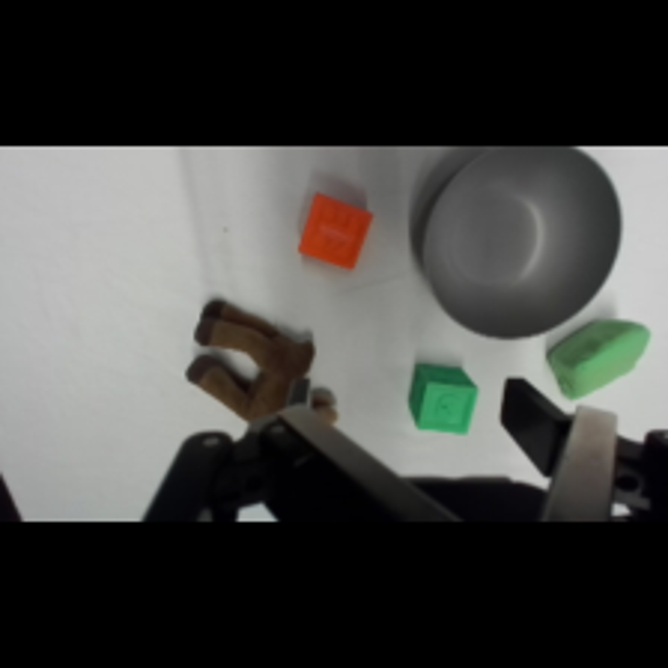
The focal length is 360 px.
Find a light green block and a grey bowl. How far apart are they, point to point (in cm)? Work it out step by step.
Light green block: at (600, 356), depth: about 35.9 cm
Grey bowl: at (514, 240), depth: about 37.8 cm
Gap in the image plane: about 14.3 cm
Depth gap = 37.8 - 35.9 = 1.9 cm
Total distance = sqrt(gap in the image plane^2 + depth gap^2) = sqrt(14.3^2 + 1.9^2) = 14.4 cm
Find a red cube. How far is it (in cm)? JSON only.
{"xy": [335, 228], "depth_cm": 33.2}
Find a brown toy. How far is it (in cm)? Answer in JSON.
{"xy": [251, 356], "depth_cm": 36.9}
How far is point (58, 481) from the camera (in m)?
0.476
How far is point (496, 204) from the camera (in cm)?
36.7
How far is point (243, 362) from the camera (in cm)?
42.2
